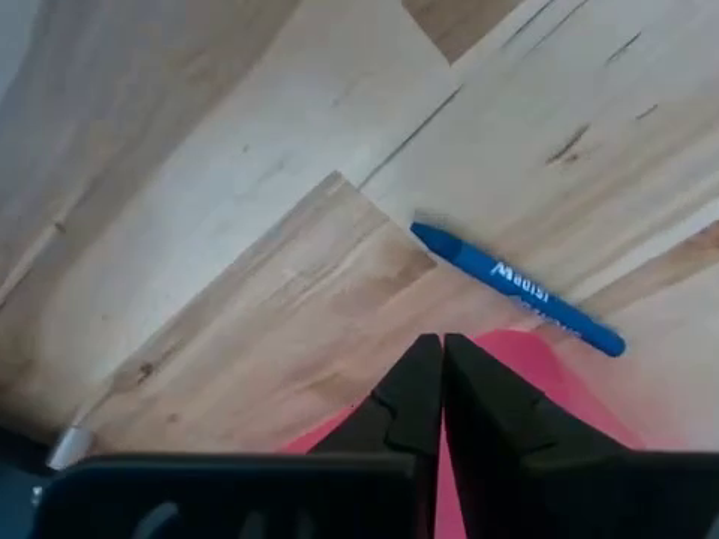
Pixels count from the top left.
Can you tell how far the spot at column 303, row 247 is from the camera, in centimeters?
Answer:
14.6 cm
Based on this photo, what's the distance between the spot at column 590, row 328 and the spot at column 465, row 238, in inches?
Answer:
2.2 in
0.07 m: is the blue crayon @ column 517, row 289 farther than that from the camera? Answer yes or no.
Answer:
Yes
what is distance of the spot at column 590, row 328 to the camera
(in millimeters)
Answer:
156 mm
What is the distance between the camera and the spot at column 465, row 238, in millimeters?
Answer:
142 mm
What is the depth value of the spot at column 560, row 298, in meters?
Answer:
0.154 m
